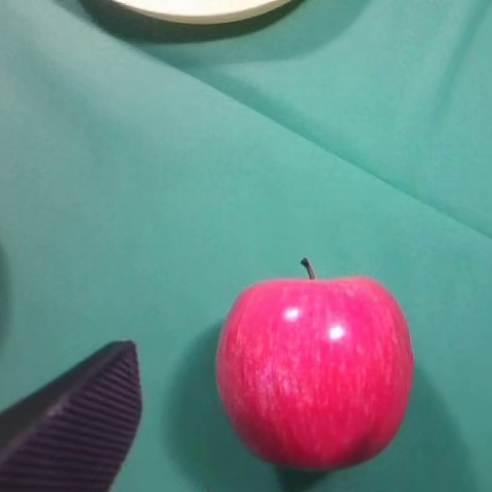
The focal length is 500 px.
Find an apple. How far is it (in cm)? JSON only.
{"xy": [316, 361], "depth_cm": 16.7}
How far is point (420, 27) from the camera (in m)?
0.284
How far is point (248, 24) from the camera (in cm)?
28.1
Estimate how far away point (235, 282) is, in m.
0.253
